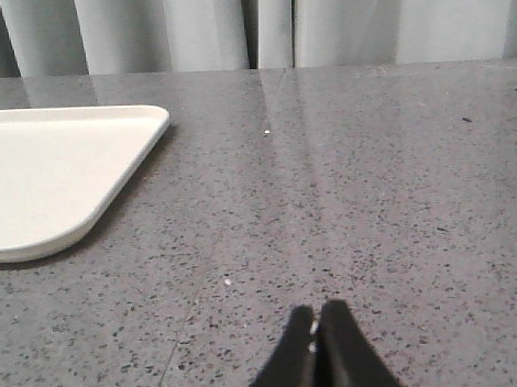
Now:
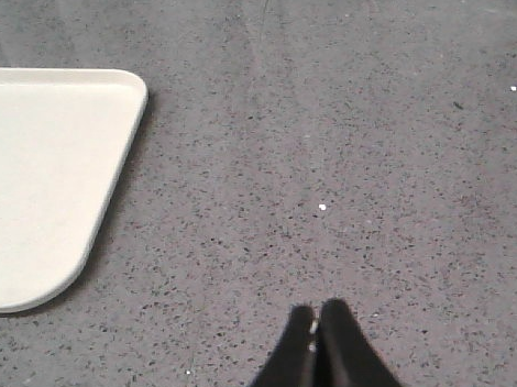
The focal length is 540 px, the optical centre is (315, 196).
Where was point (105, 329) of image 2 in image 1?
[107, 274]
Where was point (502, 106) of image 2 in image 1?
[510, 118]
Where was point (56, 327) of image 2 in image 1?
[57, 275]
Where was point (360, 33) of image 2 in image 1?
[369, 85]
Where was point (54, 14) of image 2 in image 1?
[91, 88]
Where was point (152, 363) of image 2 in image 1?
[153, 297]
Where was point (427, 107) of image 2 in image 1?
[436, 122]
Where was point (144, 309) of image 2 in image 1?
[150, 259]
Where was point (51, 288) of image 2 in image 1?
[56, 236]
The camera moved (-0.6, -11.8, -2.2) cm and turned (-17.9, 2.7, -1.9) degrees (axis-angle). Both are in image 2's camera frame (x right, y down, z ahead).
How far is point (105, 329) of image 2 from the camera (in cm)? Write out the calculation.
In image 1: (107, 274)
Lens distortion: small
With the camera's turn undone = (107, 274) rotated by (17.9, -2.7, 1.9) degrees = (76, 96)
Parallax in y = 96 - 329 = -233 px
Pixels from centre = 96 - 196 = -100 px
Depth = (focal length × move down - pixels from centre × move ahead) / parallax = (540 × (-11.8) - (-100) × (-2.2)) / (-233) = (-6372 - 220) / (-233) = -6592 / (-233) = 28.3 cm
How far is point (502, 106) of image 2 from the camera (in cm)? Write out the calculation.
In image 1: (510, 118)
Lens distortion: small
With the camera's turn undone = (510, 118) rotated by (17.9, -2.7, 1.9) degrees = (505, -59)
Parallax in y = -59 - 106 = -165 px
Pixels from centre = -59 - 196 = -255 px
Depth = (focal length × move down - pixels from centre × move ahead) / parallax = (540 × (-11.8) - (-255) × (-2.2)) / (-165) = (-6372 - 561) / (-165) = -6933 / (-165) = 42.0 cm
